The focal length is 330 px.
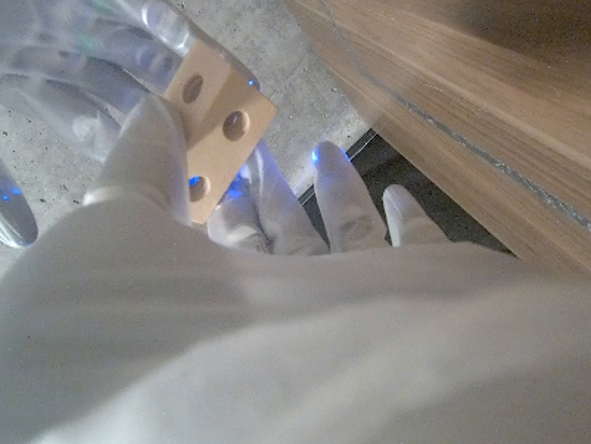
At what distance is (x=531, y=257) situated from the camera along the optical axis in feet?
1.367

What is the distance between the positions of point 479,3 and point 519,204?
216 millimetres

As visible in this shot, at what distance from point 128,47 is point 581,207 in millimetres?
306

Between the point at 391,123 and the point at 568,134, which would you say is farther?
the point at 391,123

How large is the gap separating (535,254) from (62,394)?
0.474 m

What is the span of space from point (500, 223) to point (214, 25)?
545mm

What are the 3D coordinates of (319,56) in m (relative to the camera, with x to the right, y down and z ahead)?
(0.047, -0.297, 0.654)

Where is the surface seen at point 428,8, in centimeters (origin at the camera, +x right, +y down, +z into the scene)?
(8.9, -13.1, 22.3)

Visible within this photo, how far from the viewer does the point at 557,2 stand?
0.138 meters

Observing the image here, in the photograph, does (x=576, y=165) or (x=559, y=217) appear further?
(x=559, y=217)

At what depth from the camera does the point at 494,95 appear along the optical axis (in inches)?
9.00

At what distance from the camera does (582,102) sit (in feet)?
0.542

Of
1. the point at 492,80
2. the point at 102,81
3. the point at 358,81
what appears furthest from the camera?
the point at 358,81

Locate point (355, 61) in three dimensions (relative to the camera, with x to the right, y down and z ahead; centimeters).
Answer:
(8.4, -20.4, 46.1)

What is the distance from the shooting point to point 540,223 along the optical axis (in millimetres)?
319

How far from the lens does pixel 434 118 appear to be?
36.3 cm

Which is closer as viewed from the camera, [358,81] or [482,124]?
[482,124]

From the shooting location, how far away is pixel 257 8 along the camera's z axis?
59.7cm

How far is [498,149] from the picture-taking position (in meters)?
0.281

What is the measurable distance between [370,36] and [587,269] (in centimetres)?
29.2

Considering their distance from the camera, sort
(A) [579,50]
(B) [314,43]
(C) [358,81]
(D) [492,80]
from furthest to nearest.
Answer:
1. (B) [314,43]
2. (C) [358,81]
3. (D) [492,80]
4. (A) [579,50]

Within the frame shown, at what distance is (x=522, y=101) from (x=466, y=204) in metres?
0.328

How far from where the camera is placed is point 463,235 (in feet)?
1.801
